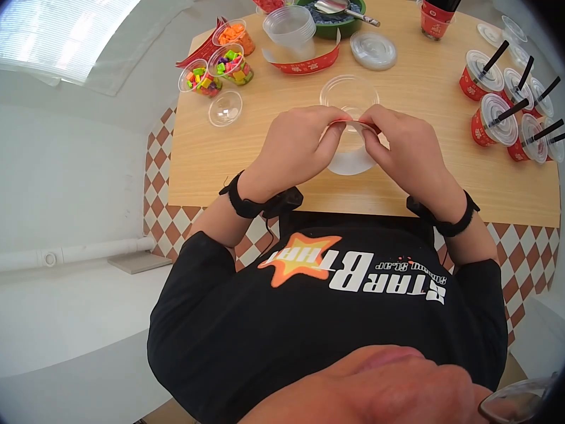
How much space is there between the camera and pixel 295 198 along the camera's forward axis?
0.29 meters

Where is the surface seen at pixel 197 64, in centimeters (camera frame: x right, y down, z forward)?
(-20.4, -36.8, 41.8)

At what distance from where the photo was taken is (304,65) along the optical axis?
1.199 ft

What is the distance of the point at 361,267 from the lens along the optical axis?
24.1 cm

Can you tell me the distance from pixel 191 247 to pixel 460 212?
386mm

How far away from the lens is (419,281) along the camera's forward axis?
19.8 centimetres

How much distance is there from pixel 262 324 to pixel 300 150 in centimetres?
17.8

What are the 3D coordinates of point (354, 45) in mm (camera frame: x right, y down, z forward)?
(160, -353, 342)

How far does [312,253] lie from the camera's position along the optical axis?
262 millimetres

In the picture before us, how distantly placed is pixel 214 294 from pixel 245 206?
11.3 cm

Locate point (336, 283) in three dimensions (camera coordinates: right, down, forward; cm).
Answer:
(6.1, 8.0, 23.1)

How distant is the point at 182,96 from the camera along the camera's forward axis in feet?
1.71

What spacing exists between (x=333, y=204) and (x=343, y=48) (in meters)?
0.36

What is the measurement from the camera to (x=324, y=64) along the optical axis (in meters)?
0.37

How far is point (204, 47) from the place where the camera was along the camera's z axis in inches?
17.48

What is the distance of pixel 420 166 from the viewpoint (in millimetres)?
184
